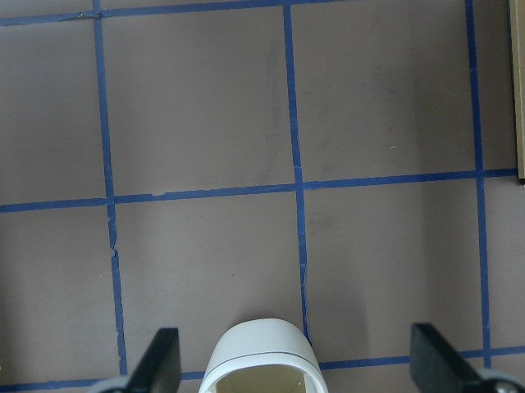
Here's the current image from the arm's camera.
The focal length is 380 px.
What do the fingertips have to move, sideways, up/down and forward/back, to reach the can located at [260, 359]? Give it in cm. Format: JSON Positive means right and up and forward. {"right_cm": -1.7, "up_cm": -12.3, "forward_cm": 20.5}
